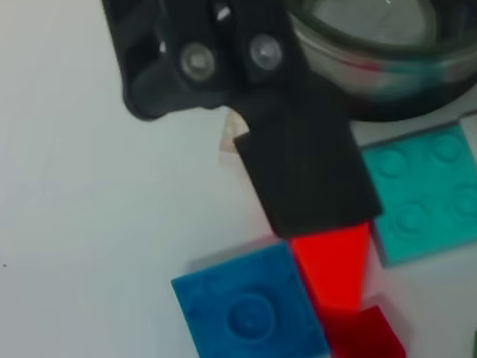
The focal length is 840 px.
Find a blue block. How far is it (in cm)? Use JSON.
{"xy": [248, 312], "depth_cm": 21.7}
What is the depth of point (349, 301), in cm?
21.7
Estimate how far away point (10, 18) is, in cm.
24.1
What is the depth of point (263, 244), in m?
0.227
